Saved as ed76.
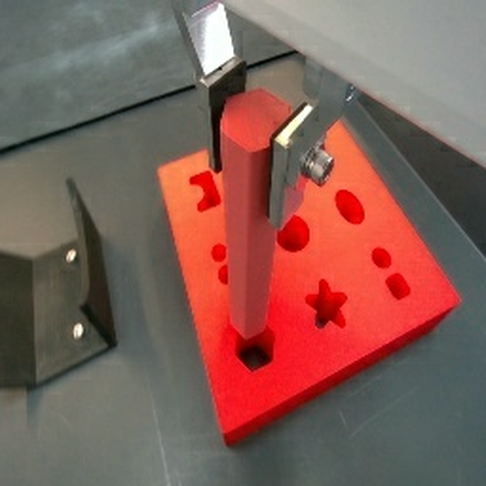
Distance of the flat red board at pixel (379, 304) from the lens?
roughly 0.264 m
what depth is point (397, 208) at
roughly 0.311 m
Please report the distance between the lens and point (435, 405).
roughly 0.272 m
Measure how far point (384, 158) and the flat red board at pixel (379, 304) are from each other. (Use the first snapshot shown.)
roughly 0.213 m
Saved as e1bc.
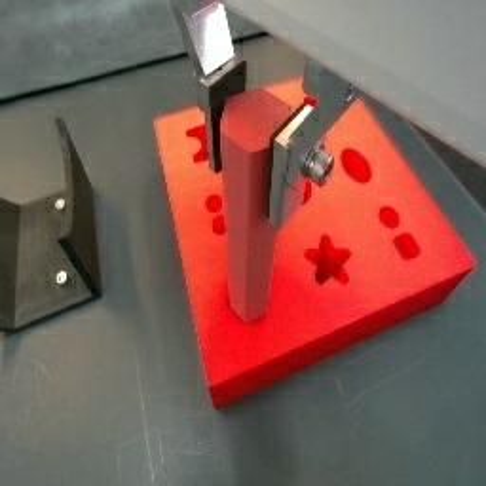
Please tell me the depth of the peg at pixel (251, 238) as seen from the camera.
roughly 0.150 m
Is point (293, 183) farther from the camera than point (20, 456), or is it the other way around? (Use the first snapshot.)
point (20, 456)
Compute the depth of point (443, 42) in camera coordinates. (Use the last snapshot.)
roughly 0.060 m
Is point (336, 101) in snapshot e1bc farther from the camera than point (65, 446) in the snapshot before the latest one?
no
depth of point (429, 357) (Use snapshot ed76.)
roughly 0.292 m
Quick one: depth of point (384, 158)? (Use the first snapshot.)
roughly 0.413 m
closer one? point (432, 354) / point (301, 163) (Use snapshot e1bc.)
point (301, 163)
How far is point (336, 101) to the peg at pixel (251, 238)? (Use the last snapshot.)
roughly 0.068 m
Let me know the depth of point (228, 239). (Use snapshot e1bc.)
roughly 0.164 m
